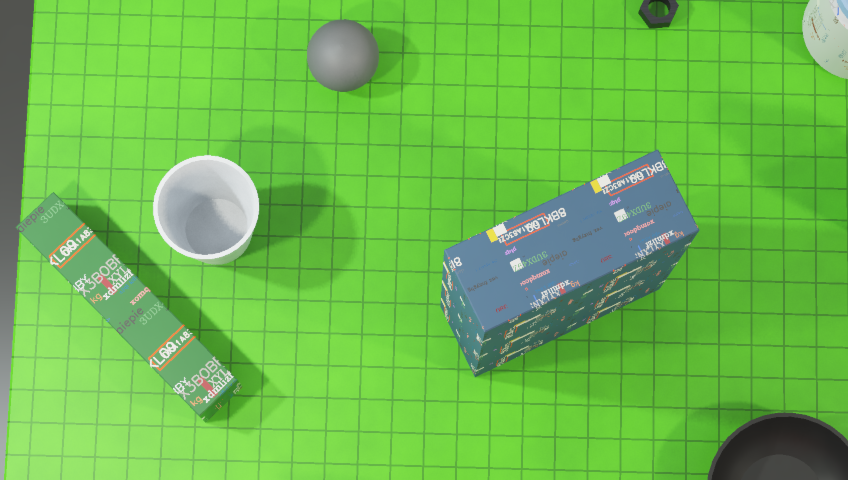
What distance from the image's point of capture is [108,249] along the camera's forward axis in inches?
60.81

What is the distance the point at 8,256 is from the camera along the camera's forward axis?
2.512 m

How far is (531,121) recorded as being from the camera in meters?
1.610

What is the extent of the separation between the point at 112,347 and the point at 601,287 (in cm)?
38.8

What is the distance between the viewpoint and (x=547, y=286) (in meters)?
1.353

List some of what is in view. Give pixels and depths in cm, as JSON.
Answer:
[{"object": "cup", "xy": [207, 209], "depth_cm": 159.3}, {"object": "nut", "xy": [655, 20], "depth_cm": 161.1}]

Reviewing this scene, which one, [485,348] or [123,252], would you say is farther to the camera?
[123,252]

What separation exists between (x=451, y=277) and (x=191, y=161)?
0.233 meters

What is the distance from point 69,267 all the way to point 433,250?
267 mm

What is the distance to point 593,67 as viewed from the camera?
1.618m

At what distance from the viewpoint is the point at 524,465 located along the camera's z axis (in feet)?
5.127

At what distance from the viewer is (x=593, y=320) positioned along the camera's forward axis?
5.183ft

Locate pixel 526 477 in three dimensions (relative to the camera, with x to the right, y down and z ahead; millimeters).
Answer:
(75, 173, 1561)

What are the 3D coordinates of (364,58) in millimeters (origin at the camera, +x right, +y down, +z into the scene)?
(-44, -133, 1571)

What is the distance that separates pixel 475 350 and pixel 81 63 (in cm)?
39.0

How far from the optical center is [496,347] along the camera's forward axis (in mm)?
1456

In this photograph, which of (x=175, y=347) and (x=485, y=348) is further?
(x=175, y=347)

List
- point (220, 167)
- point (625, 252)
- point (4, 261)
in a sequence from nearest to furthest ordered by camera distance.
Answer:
point (625, 252)
point (220, 167)
point (4, 261)
